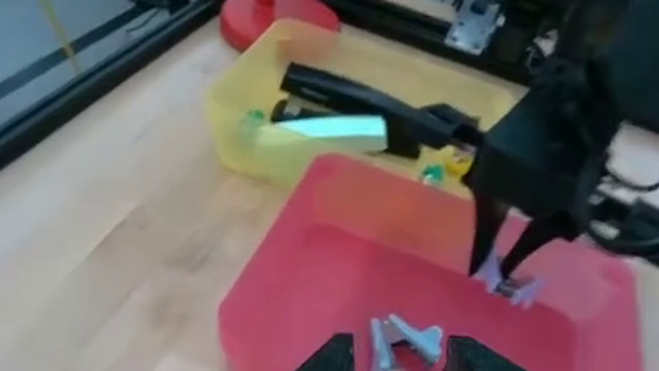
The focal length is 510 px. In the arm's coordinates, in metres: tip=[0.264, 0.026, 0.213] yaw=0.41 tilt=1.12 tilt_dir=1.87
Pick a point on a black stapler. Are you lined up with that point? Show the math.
Black stapler: at (353, 93)
Where the gripper would land if it went straight down: below the picture
Error right in the picture: about 0.025 m
Error up in the picture: about 0.385 m
Picture right, in the arm's axes = (cos(yaw), sin(yaw)) = (cos(0.41), sin(0.41)) = (0.917, 0.399)
Picture up, in the arm's axes = (-sin(yaw), cos(yaw)) = (-0.399, 0.917)
Move = error right * picture right + error up * picture up = 0.025 * (0.917, 0.399) + 0.385 * (-0.399, 0.917) = (-0.131, 0.363) m
Target = tip + move = (0.264, 0.026) + (-0.131, 0.363) = (0.133, 0.389) m
Length of the move = sqrt((-0.131)^2 + 0.363^2) = 0.386 m
Lined up (within 0.02 m)? 0.386 >= 0.02, so no
